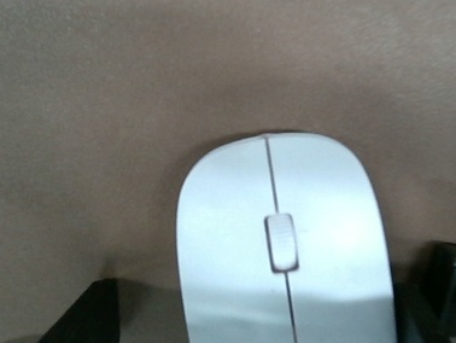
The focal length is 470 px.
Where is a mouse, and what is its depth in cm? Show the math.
Pixel: (281, 284)
Endpoints: (181, 288), (388, 268)
Size in the image = sqrt((388 - 181)^2 + (288 - 268)^2) = 208 px
Actual size: about 5.6 cm
Distance from the camera = focal length * actual size / size in the image = 470 * 5.6 / 208 = 12.7 cm
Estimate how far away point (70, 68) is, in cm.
12.9
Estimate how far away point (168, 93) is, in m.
0.133
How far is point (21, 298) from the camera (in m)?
0.141
